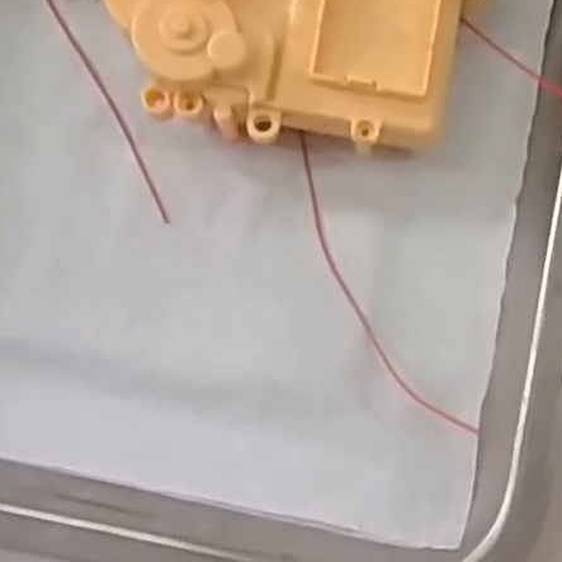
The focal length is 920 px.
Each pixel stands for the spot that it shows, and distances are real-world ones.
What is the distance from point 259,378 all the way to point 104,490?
52mm

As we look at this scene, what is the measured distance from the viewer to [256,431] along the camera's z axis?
0.871 feet

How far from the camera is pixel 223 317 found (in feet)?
0.900

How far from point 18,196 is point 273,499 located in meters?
0.121

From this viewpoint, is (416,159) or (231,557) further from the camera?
(416,159)

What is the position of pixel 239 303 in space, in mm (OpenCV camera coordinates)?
(-12, 7, 274)

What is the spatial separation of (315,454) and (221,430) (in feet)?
0.092

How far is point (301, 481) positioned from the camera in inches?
10.23

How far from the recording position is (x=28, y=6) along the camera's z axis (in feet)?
0.990

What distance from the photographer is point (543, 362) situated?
24.3cm

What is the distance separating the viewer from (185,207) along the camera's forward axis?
282mm

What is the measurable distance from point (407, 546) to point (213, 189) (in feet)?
0.390

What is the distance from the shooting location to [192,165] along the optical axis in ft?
0.930

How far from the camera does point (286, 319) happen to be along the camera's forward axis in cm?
27.1

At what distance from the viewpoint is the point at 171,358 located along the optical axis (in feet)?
0.898

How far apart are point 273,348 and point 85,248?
0.065m

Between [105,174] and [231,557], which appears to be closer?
[231,557]

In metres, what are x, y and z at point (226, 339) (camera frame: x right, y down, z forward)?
(-0.015, 0.017, 0.273)

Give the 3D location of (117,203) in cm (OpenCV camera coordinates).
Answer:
(-4.9, -2.3, 28.6)

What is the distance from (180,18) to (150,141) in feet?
0.152
